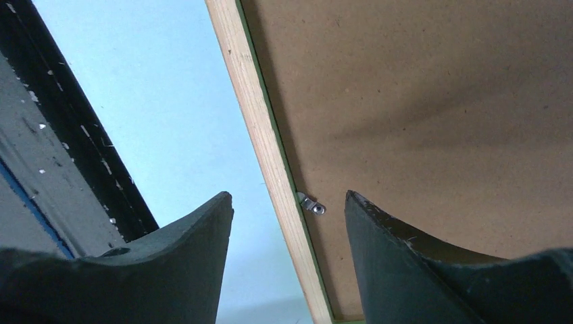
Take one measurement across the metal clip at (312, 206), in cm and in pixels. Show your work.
Real span ≈ 2.0 cm
Edge pixels: (298, 196), (323, 213)
Span in the image = √((323 - 298)² + (213 - 196)²) = 30 px
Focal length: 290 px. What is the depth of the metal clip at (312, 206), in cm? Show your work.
Distance from the camera = focal length × real span / span in the image = 290 × 2.0 / 30 = 19.3 cm
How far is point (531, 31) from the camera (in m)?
0.141
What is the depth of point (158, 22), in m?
0.165
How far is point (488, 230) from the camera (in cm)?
19.0
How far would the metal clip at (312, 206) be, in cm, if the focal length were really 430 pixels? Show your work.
Distance from the camera = focal length × real span / span in the image = 430 × 2.0 / 30 = 28.7 cm
